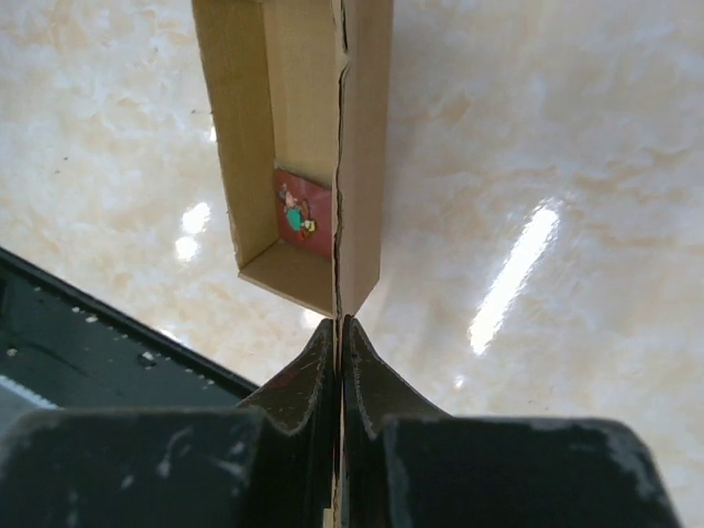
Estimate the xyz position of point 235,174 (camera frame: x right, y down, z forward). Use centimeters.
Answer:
(-7.5, -6.0, 27.8)

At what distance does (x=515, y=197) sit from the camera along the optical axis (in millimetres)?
304

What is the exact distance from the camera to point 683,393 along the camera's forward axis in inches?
12.30

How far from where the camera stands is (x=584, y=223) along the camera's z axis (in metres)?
0.30

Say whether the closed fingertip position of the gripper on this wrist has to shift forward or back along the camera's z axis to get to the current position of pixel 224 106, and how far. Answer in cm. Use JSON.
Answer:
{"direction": "forward", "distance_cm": 10.6}

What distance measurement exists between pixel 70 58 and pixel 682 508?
0.61 m

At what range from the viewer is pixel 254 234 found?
30.7 cm

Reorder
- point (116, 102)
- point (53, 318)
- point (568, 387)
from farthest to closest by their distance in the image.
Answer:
point (53, 318)
point (116, 102)
point (568, 387)

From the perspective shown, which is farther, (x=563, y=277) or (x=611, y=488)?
(x=563, y=277)

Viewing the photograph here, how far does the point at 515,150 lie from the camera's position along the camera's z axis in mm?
297

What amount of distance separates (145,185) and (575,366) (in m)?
0.38

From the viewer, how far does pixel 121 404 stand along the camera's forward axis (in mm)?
420

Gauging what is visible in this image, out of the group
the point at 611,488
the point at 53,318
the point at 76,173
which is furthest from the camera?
the point at 53,318

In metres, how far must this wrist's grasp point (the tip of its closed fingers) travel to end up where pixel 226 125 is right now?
0.17

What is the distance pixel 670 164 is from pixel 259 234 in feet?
0.92

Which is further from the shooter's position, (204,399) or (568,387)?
(204,399)

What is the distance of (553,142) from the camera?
11.44 inches

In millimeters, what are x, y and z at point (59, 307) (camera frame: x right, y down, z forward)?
(-282, 38, 412)

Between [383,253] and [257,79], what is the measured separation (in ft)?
0.49

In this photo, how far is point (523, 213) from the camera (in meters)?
0.31

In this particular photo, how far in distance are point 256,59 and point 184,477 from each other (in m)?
0.27

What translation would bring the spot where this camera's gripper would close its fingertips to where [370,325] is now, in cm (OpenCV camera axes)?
(1.9, 2.6, 20.2)

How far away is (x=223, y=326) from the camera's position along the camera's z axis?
38.1 centimetres

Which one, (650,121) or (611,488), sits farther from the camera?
(650,121)

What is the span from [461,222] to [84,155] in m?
0.32

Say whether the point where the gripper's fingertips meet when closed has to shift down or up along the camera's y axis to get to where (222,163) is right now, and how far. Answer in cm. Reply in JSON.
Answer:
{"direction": "up", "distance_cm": 8.5}

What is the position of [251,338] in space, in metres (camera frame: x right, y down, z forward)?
(-0.088, 0.062, 0.378)
